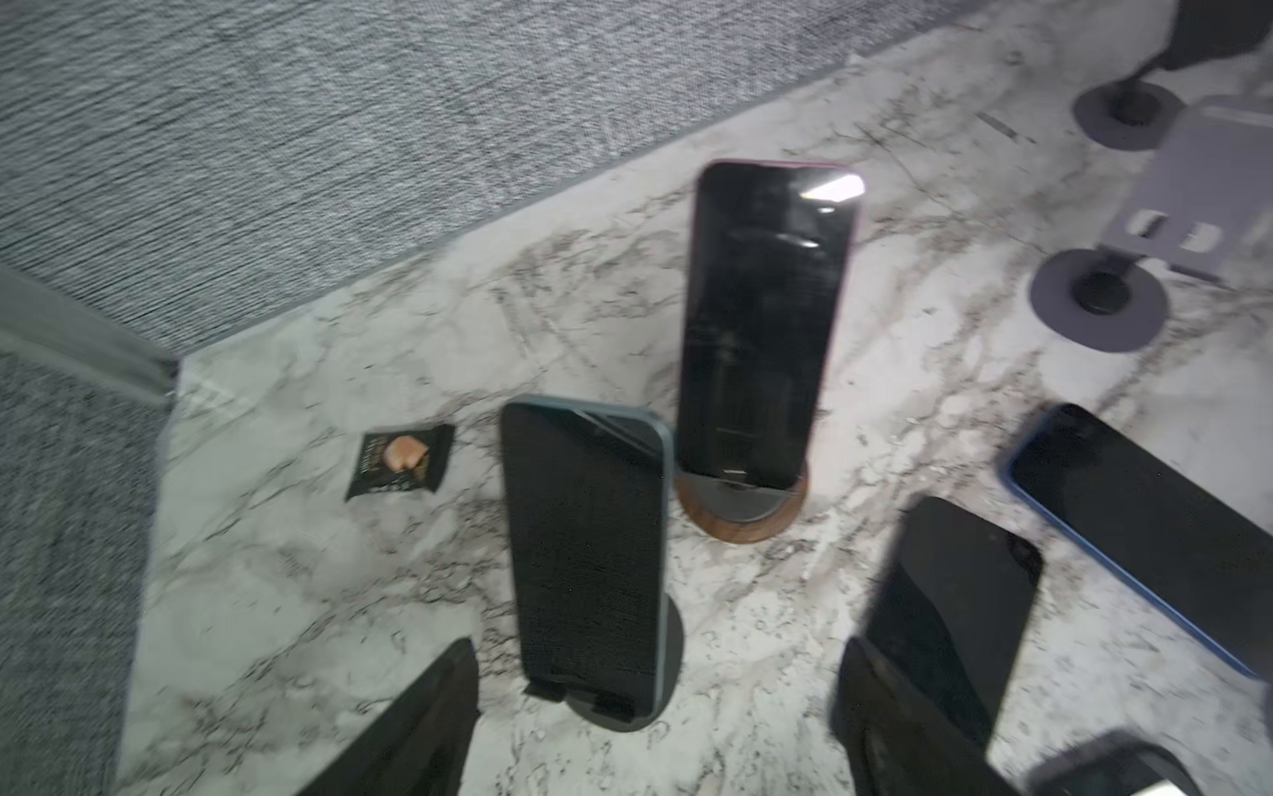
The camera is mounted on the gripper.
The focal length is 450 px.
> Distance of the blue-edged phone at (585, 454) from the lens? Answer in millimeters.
169 mm
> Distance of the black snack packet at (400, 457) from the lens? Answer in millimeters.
334 mm
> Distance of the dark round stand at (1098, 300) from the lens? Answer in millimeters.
312 mm
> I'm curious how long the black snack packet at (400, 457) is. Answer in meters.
0.069 m
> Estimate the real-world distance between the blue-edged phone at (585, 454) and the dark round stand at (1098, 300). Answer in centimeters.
37.7 cm
